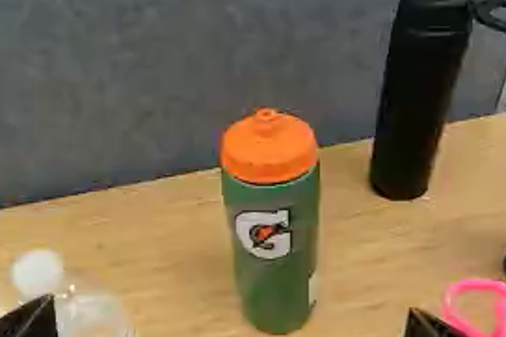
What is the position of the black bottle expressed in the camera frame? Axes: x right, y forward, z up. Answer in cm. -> (19.0, 40.0, 18.1)
